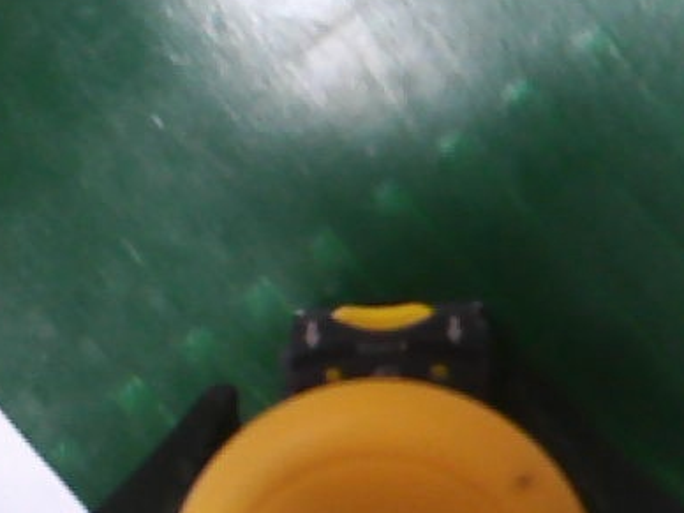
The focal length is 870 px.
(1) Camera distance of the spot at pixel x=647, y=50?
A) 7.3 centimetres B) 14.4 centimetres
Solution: B
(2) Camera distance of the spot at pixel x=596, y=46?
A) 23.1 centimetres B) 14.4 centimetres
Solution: B
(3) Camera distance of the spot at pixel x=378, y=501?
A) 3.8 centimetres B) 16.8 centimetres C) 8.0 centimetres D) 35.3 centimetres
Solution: C
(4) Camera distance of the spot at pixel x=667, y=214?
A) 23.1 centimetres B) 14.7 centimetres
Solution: B
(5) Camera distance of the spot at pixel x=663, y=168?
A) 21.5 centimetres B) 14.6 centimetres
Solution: B
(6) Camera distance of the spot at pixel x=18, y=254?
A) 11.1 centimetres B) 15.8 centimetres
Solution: B
